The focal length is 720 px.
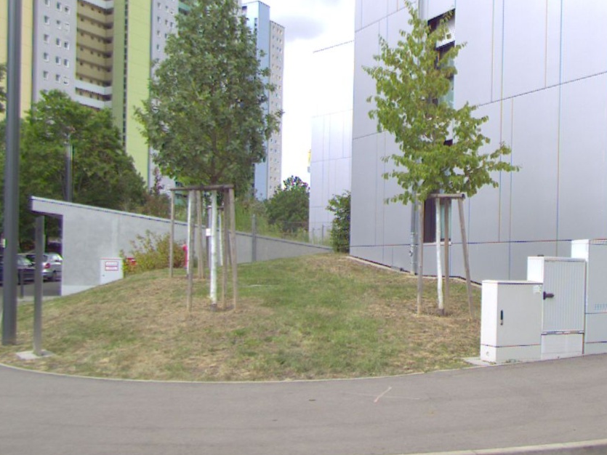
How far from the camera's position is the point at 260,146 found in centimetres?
1153

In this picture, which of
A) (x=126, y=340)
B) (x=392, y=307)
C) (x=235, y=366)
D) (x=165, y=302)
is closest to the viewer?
(x=235, y=366)

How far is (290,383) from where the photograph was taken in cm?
734

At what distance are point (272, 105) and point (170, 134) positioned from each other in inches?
65.2

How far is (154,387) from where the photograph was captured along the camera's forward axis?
7.18m

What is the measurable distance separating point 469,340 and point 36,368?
18.6 ft

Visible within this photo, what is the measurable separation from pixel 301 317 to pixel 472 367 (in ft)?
9.82

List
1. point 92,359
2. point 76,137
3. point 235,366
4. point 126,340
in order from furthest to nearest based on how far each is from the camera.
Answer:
point 76,137, point 126,340, point 92,359, point 235,366

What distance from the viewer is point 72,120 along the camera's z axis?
56.7 metres

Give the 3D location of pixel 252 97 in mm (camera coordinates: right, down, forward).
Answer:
(-783, -1992, 11687)

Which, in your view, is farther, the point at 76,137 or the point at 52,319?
the point at 76,137

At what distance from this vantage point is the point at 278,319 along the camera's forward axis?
34.4 ft

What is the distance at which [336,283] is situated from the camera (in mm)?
13456

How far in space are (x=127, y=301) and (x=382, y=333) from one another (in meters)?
5.19

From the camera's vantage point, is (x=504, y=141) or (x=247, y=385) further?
(x=504, y=141)

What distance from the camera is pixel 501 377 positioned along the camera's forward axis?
25.2 feet

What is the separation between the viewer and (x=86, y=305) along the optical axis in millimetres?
13450

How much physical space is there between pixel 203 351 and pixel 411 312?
359 centimetres

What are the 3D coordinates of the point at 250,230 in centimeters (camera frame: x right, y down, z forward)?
(-185, 14, 2614)

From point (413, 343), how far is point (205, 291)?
3729 millimetres

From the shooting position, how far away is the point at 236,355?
8.80m

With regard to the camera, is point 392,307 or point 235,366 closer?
point 235,366

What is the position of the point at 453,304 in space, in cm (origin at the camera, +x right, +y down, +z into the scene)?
(257, 127, 1205)
